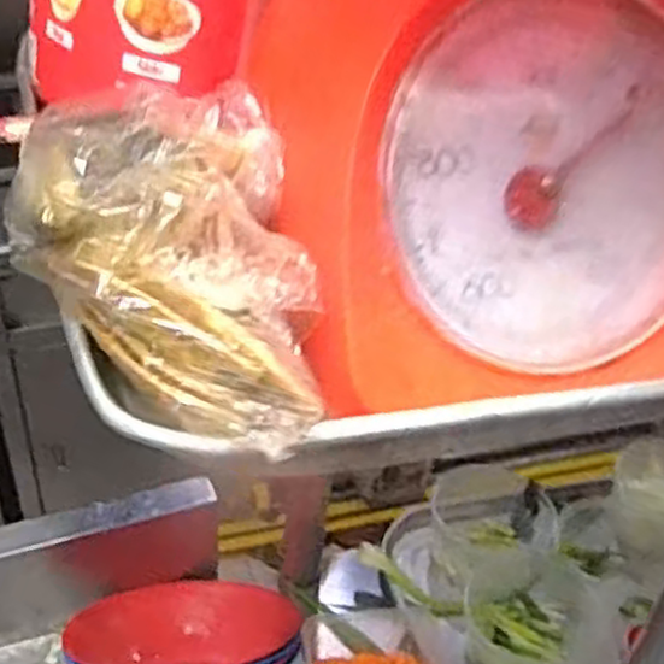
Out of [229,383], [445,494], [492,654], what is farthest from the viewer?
[445,494]

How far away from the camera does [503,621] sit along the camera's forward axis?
31.41 inches

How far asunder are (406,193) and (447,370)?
0.166 feet

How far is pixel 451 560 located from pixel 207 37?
647 millimetres

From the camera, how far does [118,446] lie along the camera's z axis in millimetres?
1603

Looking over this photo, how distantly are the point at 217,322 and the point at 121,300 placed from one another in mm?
26

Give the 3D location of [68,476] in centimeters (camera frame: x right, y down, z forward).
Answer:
(-47.9, 26.1, 157.5)

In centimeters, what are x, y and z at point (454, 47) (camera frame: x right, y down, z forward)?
(3.2, -7.5, 27.0)

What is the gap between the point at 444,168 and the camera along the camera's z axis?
27.1 centimetres

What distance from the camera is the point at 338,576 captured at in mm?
886

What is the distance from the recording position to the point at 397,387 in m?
0.258

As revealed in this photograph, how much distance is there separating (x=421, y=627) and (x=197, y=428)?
2.014ft

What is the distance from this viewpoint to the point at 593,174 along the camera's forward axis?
0.941 ft

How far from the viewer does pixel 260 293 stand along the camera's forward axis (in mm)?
246

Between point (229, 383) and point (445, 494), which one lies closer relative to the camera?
point (229, 383)

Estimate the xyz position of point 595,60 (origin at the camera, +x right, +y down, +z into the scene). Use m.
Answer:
(0.072, -0.073, 0.280)

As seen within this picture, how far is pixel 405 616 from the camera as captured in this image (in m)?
0.807

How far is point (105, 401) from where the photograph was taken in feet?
0.836

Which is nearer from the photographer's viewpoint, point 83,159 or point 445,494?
point 83,159

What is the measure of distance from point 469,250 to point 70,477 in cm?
143.1

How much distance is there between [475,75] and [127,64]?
5.06 inches

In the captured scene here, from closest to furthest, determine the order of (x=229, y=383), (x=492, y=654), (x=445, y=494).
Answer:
(x=229, y=383), (x=492, y=654), (x=445, y=494)
